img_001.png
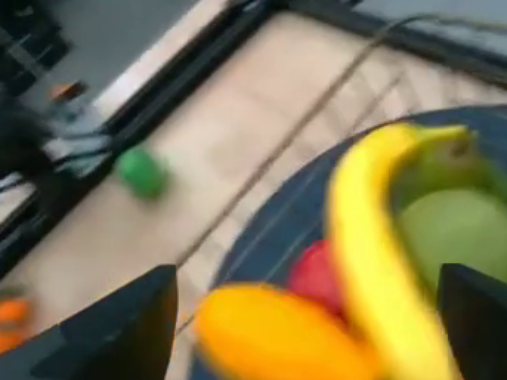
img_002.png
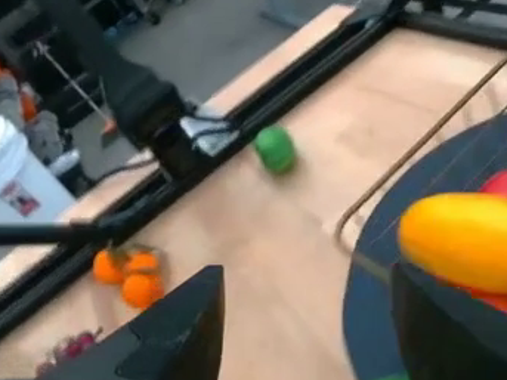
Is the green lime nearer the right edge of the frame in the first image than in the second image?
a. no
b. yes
a.

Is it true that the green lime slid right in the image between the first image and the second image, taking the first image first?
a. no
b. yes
b.

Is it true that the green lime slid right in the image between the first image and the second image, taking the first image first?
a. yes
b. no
a.

